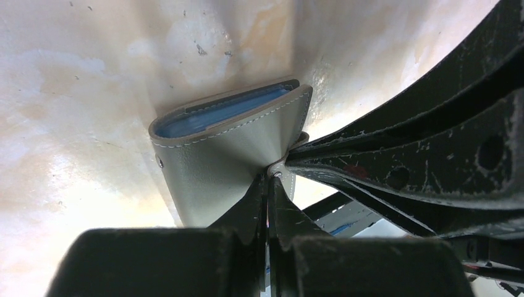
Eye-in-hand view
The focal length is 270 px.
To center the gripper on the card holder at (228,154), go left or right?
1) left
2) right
1) left
